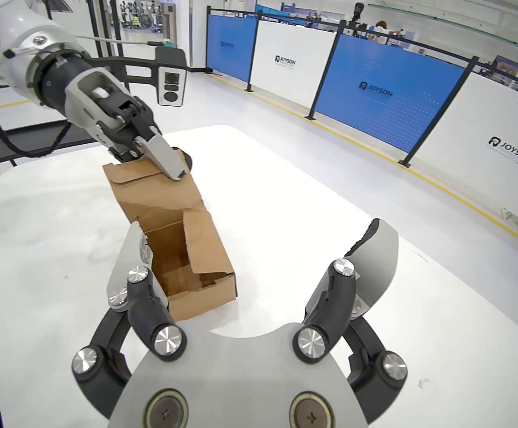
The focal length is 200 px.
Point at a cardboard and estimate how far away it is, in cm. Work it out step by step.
Position in the image: (211, 287)
Endpoints: (140, 159), (212, 308)
Apparent span = √((212 − 140)² + (308 − 159)²) = 165 px
True span ≈ 17.9 cm
Distance from the camera = focal length × true span ÷ apparent span = 200 × 17.9 ÷ 165 = 21.7 cm
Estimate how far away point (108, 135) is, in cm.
17.0
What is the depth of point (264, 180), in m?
0.451
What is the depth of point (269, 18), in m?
2.753
